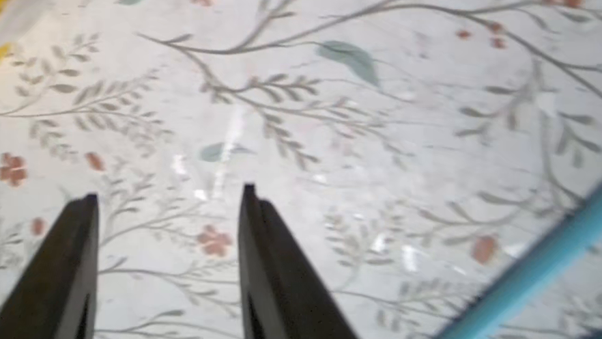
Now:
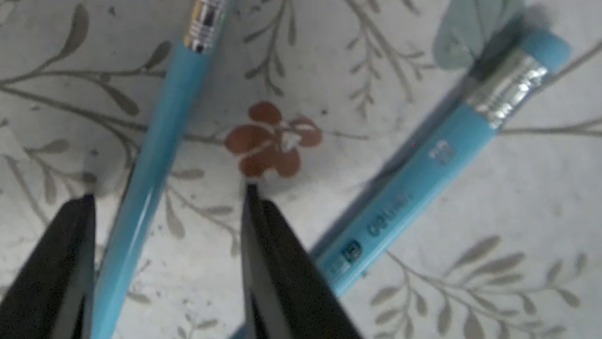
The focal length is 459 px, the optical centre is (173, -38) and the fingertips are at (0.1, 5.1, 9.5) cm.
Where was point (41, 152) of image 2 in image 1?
[569, 118]
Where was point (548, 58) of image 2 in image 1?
out of view
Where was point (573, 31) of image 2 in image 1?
out of view
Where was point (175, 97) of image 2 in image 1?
out of view
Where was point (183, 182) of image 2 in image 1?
out of view
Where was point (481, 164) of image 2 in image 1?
out of view
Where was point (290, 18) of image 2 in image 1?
out of view
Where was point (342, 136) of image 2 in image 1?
out of view
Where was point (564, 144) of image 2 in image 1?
out of view
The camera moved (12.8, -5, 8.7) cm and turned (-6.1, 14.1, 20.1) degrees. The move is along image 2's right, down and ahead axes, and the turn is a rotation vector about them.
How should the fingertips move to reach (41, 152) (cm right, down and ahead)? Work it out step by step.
Match in image 1: (569, 118)
Lens distortion: small
With the camera's turn undone = (569, 118) rotated by (6.1, -14.1, -20.1) degrees = (417, -56)
Shift in x = 417 - 41 = 376 px
Pixels from centre = 417 - 173 = 244 px
Depth = (focal length * move right - pixels from centre * move ahead) / shift = (459 * 12.8 - 244 * 8.7) / 376 = (5875.2 - 2122.8) / 376 = 3752.4 / 376 = 10.0 cm
Right of the camera ~ -2.9 cm
Down from the camera ~ 3.9 cm
From the fingertips = (right, down, depth) - fingertips = (-2.9, 3.9, 10.0) - (0.1, 5.1, 9.5) = (-3.0, -1.2, 0.5) cm
If I closed now, would that point be between the fingertips? maybe
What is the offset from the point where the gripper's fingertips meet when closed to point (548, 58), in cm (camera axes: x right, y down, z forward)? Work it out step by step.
Match in image 1: out of view, so can't triangulate
Estimated depth ~ 8.7 cm
Right of the camera = (x - centre x) * depth / focal length = (548 - 173) * 8.7 / 459 = 7.1 cm
Down from the camera = (y - centre y) * depth / focal length = (58 - (-38)) * 8.7 / 459 = 1.8 cm
From the fingertips = (right, down, depth) - fingertips = (7.1, 1.8, 8.7) - (0.1, 5.1, 9.5) = (7.0, -3.3, -0.8) cm
If I closed now, would that point be between the fingertips? no
